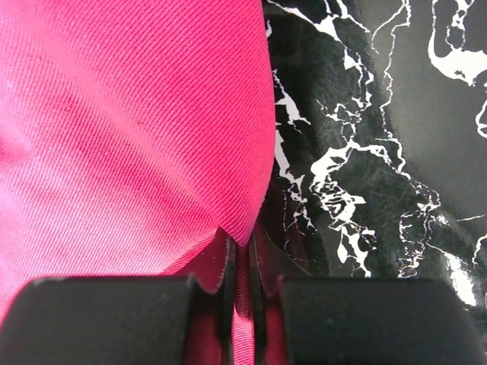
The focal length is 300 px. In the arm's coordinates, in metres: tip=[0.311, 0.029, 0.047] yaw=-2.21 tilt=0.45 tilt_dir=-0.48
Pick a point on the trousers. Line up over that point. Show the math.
Trousers: pixel (137, 137)
Where the gripper would land: (248, 190)
Offset right in the picture: about -0.042 m
Offset up in the picture: about 0.047 m
Picture right, in the arm's axes = (cos(yaw), sin(yaw)) = (cos(-2.21), sin(-2.21)) = (-0.597, -0.803)
Picture up, in the arm's axes = (-sin(yaw), cos(yaw)) = (0.803, -0.597)
Move = offset right * picture right + offset up * picture up = -0.042 * (-0.597, -0.803) + 0.047 * (0.803, -0.597) = (0.063, 0.006) m
Goal = tip + move = (0.311, 0.029) + (0.063, 0.006) = (0.374, 0.035) m
Length of the move = sqrt(0.063^2 + 0.006^2) = 0.063 m
Already lined up (within 0.02 m)? 0.063 >= 0.02, so no
